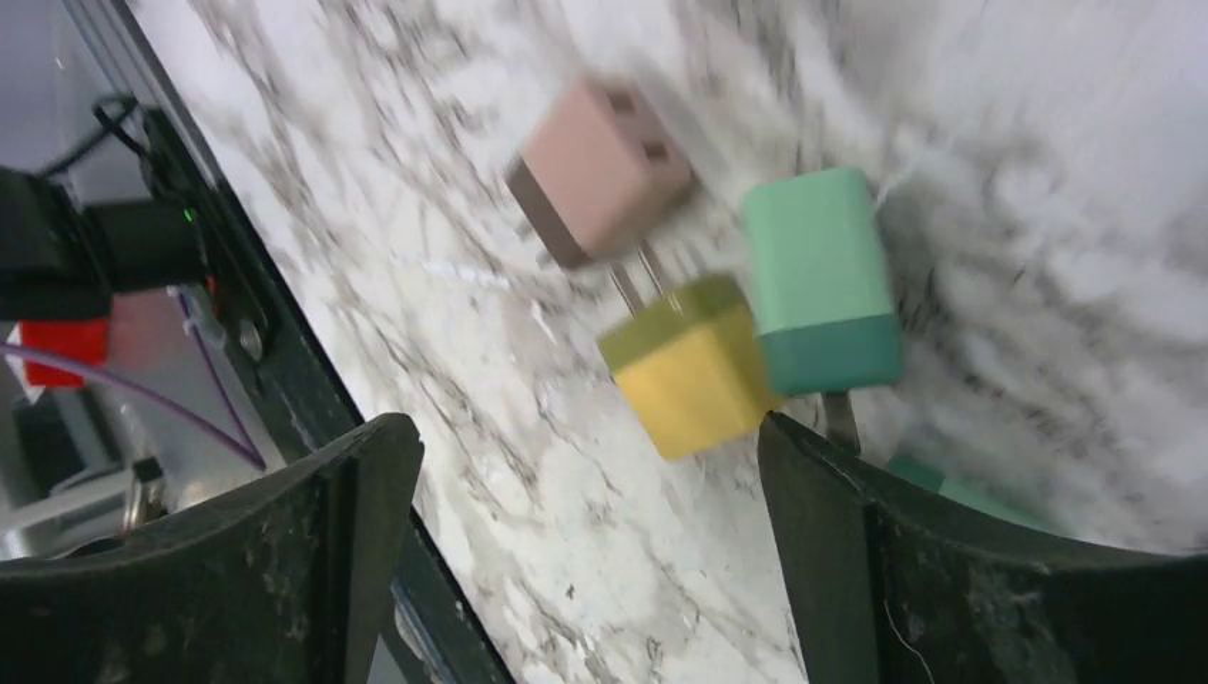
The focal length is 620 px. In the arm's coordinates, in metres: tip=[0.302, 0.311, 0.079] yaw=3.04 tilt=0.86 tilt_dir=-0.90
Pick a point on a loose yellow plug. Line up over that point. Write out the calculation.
Loose yellow plug: at (691, 368)
Spot straight below the gripper: (671, 381)
Offset right in the picture ≈ 0.006 m
Offset up in the picture ≈ 0.006 m
Picture right, in the arm's axes = (cos(yaw), sin(yaw)) = (cos(3.04), sin(3.04)) = (-0.995, 0.101)
Picture up, in the arm's axes = (-sin(yaw), cos(yaw)) = (-0.101, -0.995)
Move = offset right × picture right + offset up × picture up = 0.006 × (-0.995, 0.101) + 0.006 × (-0.101, -0.995) = (-0.007, -0.005) m
Target = tip + move = (0.302, 0.311) + (-0.007, -0.005) = (0.295, 0.306) m
Length of the move = √((-0.007)² + (-0.005)²) = 0.009 m
Lined up already (within 0.02 m)? 0.009 < 0.02, so yes
